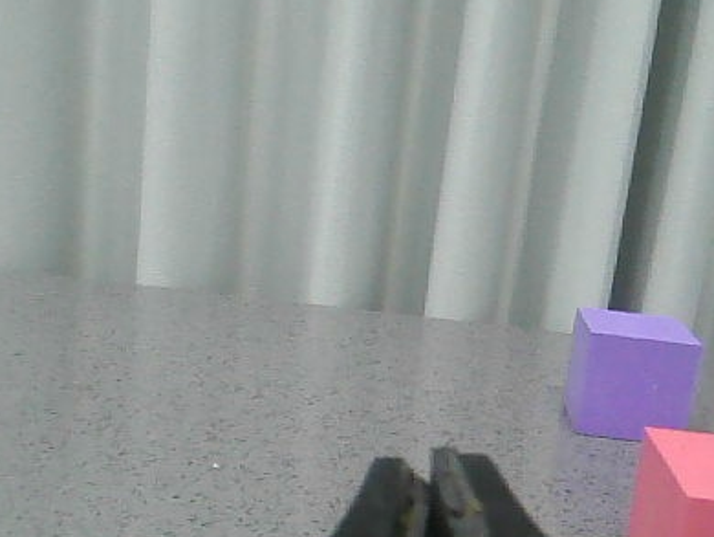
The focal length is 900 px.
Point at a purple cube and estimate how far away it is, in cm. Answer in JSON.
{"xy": [634, 369], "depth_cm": 49.3}
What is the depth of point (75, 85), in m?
0.711
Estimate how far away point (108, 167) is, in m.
0.724
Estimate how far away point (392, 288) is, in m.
0.750
